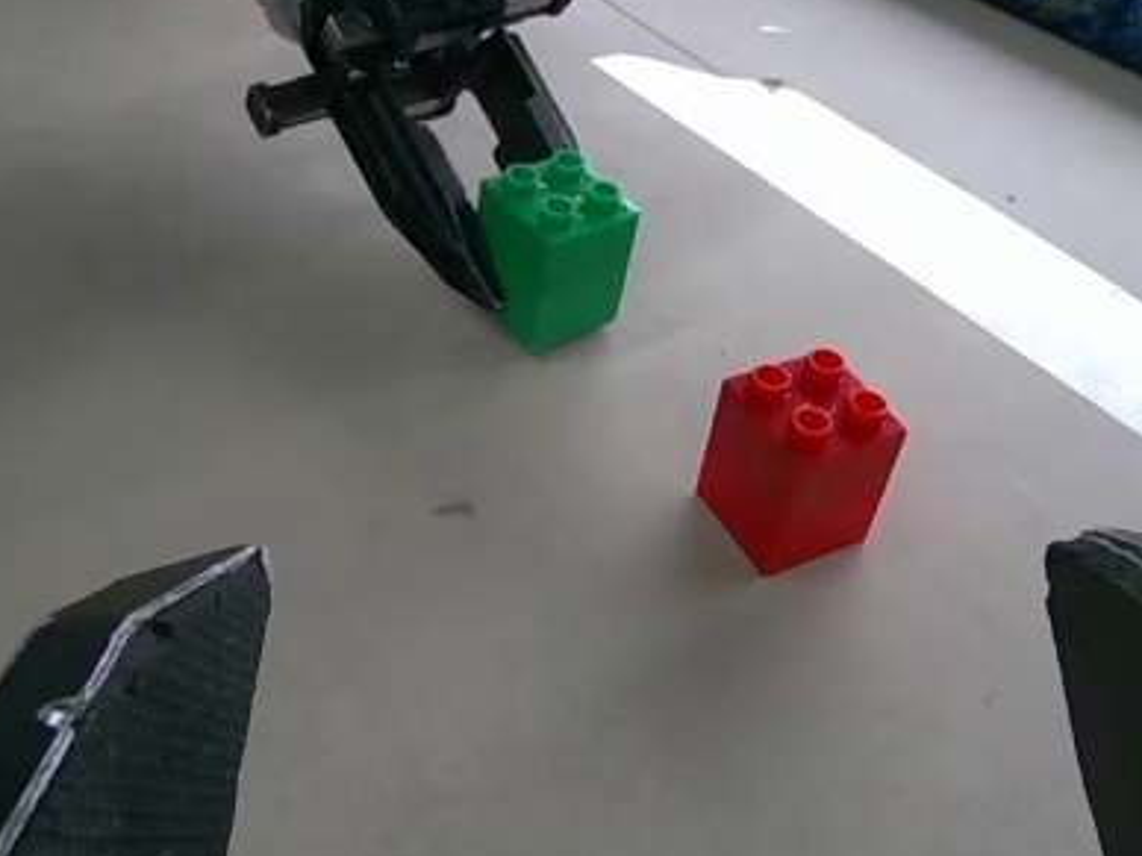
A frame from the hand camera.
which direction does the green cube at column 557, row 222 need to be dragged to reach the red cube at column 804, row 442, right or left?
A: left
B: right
B

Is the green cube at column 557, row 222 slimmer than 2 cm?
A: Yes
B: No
B

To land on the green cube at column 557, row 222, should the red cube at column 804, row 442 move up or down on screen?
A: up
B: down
A

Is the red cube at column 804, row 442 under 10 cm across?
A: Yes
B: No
A

